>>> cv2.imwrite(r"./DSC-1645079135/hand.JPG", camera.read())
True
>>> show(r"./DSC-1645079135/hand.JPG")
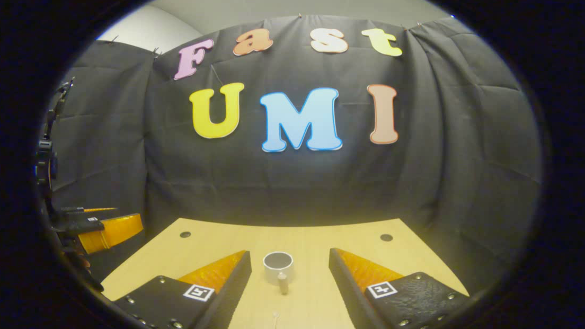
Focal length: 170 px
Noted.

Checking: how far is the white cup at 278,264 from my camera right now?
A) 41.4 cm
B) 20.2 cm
A)
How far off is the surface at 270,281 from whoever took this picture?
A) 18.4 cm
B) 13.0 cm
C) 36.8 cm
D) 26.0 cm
C)
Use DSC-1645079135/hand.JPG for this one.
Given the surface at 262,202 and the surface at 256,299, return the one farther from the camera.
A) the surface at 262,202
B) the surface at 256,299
A)
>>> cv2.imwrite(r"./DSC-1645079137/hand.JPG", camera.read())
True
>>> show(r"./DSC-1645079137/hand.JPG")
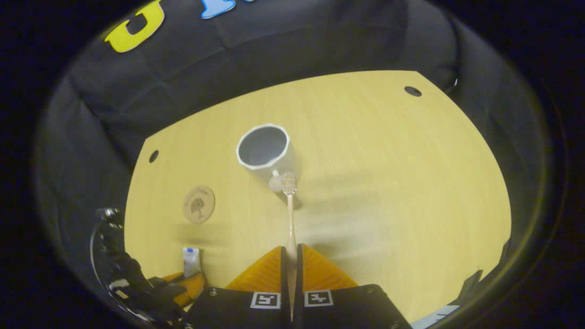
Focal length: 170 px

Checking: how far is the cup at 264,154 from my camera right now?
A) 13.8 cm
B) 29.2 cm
B)
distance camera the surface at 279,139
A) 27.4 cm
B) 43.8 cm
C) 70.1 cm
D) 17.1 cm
A)
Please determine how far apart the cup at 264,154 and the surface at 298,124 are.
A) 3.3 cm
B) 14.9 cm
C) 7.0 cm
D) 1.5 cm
B)
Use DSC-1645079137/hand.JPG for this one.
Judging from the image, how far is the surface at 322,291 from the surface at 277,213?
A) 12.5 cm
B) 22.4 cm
B)
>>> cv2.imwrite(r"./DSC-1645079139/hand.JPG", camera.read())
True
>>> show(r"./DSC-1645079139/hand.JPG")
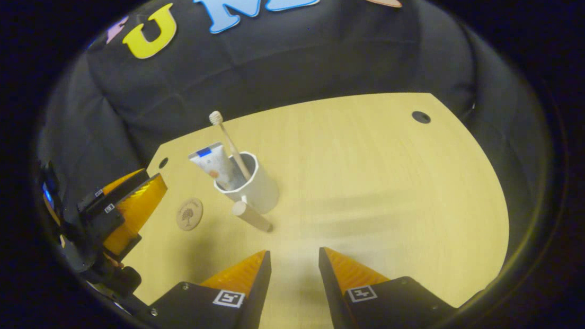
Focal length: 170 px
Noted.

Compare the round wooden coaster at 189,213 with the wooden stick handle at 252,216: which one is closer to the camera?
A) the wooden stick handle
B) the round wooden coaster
A)
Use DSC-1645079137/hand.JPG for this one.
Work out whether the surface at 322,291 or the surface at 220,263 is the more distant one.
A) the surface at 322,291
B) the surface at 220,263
B)
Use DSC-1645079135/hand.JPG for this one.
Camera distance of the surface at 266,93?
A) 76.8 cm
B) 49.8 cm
A)
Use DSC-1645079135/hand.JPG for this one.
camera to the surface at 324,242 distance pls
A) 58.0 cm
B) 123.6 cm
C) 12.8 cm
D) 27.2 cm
A)
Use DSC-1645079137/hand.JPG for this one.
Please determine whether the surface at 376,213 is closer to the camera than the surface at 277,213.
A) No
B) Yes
B)
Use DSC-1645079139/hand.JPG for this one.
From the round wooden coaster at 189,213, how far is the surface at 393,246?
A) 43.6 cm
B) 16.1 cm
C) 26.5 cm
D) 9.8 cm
A)
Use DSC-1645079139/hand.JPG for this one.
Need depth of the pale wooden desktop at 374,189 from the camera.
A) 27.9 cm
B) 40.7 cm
A)
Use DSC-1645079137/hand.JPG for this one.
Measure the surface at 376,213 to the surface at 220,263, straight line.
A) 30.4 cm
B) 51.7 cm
A)
